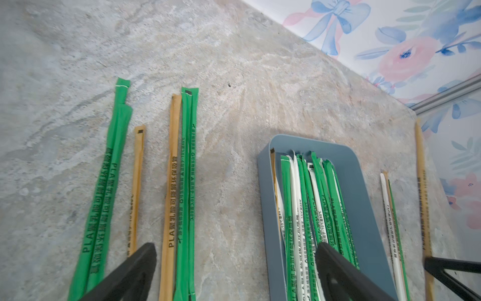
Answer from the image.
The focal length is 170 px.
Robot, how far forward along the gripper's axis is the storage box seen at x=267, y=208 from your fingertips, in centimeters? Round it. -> 9
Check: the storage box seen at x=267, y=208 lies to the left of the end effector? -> no
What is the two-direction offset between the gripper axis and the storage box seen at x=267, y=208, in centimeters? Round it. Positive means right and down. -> [4, 6]
